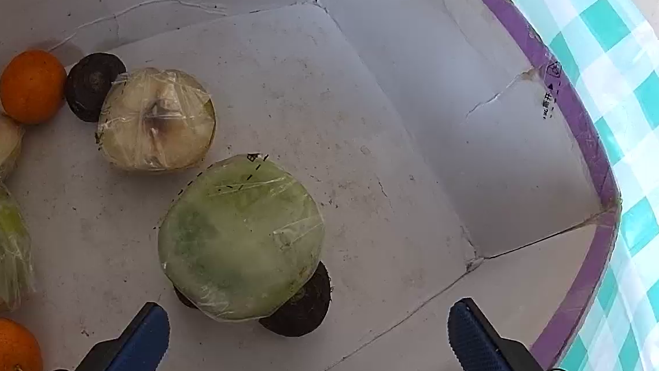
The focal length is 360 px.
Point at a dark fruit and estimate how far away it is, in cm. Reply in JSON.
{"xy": [299, 308], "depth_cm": 16.3}
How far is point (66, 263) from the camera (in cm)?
15.6
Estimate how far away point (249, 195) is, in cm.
13.2
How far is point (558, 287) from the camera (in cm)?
11.7
